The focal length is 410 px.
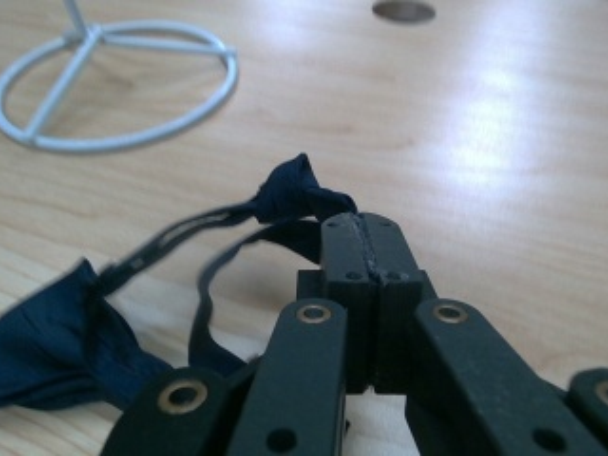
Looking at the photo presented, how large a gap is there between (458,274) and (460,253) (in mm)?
10

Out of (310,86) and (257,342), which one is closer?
(257,342)

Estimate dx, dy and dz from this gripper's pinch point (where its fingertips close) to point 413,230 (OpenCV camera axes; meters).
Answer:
(0.032, -0.005, 0.060)

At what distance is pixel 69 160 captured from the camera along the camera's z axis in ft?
0.674

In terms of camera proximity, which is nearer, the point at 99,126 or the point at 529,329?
the point at 529,329

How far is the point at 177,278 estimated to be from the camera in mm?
160

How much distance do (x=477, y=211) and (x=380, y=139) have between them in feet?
0.206

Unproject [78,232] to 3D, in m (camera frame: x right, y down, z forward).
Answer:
(-0.093, 0.002, 0.176)

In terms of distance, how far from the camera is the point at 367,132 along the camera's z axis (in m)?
0.216

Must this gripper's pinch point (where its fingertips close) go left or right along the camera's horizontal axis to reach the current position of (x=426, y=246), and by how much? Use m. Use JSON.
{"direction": "right", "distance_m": 0.036}

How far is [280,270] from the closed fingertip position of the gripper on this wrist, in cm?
5.5

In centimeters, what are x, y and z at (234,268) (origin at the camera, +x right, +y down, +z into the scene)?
(-2.7, 1.6, 16.2)

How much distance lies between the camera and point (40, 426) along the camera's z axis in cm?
11.2

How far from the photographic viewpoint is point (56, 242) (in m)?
0.173

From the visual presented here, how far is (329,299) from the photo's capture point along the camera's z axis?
0.079 metres

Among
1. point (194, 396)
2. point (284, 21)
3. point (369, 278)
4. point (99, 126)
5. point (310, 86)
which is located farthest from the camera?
point (284, 21)

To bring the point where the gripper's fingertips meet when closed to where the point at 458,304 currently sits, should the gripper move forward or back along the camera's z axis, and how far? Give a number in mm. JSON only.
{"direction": "back", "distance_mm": 39}

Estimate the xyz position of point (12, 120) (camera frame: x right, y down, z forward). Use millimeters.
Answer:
(-155, -57, 226)

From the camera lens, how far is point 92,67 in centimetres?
26.2

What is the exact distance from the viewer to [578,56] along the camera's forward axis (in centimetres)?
26.4

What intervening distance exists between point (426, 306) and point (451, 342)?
1.1 centimetres

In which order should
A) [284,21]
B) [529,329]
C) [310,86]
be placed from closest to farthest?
1. [529,329]
2. [310,86]
3. [284,21]

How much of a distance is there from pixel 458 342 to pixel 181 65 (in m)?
0.253

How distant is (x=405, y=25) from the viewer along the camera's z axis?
0.969 ft

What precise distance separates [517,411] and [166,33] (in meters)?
0.312

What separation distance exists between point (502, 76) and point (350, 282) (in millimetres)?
230

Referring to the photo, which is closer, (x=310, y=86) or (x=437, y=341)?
(x=437, y=341)
